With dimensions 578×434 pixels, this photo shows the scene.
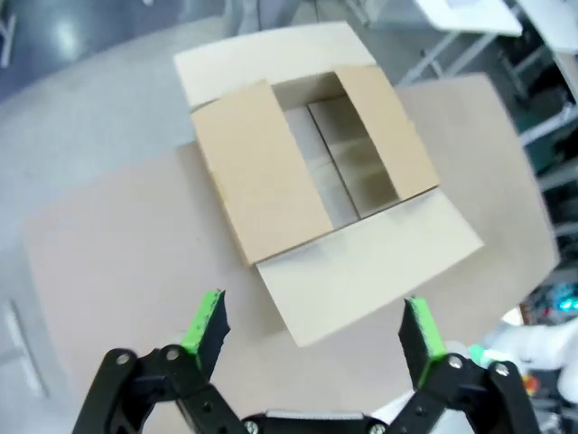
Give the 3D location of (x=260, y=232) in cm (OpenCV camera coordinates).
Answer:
(-3.8, 1.4, 43.3)

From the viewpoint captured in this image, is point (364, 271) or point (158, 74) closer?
point (364, 271)

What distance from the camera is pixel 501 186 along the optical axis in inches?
27.48

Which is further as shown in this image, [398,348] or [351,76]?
[398,348]

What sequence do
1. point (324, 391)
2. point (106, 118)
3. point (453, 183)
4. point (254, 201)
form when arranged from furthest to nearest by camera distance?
point (106, 118), point (453, 183), point (324, 391), point (254, 201)

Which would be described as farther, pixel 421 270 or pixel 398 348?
pixel 398 348

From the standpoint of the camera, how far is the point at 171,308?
1.631ft

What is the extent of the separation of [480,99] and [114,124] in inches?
60.23

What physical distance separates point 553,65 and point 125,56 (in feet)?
8.94

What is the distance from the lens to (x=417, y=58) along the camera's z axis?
6.038ft

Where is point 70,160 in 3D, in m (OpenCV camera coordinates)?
(-1.054, -0.296, 1.316)

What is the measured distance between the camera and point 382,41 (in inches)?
70.87

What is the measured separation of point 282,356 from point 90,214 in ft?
1.34

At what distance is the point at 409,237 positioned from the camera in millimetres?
482

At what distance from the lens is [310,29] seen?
523 mm

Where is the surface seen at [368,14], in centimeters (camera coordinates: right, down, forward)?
(50.2, -131.4, 174.2)

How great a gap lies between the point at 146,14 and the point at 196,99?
1679 mm

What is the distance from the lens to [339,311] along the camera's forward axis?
41.1 cm

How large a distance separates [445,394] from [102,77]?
189.1cm

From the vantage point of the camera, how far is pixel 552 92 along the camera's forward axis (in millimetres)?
1758

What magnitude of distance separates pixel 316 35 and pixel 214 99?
22.9 centimetres

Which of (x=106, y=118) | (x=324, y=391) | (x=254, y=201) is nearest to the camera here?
(x=254, y=201)

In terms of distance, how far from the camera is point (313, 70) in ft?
1.66
